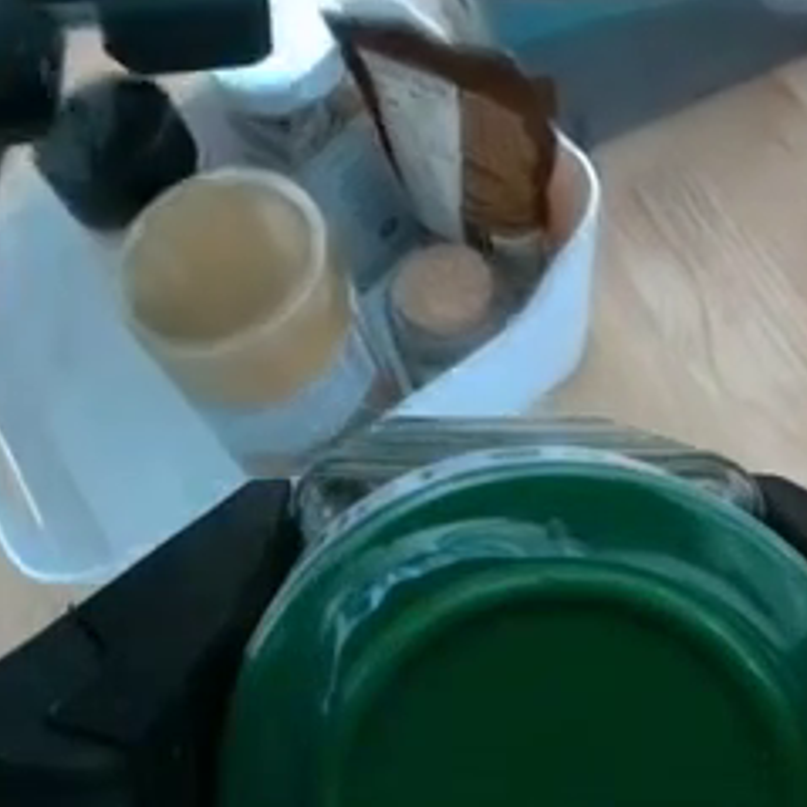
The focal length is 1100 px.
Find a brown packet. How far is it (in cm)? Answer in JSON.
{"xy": [460, 109], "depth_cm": 30.3}
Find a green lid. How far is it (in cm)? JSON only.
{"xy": [568, 734], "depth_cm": 6.8}
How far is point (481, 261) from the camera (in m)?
0.338
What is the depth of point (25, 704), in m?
0.062
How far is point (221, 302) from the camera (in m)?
0.289
